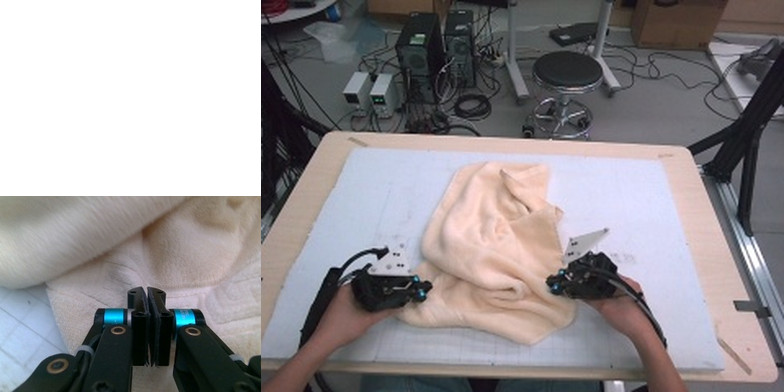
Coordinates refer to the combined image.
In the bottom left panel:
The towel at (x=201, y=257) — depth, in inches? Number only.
4.9
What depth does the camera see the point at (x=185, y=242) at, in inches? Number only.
5.1
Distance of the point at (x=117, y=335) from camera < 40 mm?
No
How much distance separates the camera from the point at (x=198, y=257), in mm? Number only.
125
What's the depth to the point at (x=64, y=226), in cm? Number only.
11.8
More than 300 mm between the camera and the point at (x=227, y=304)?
No
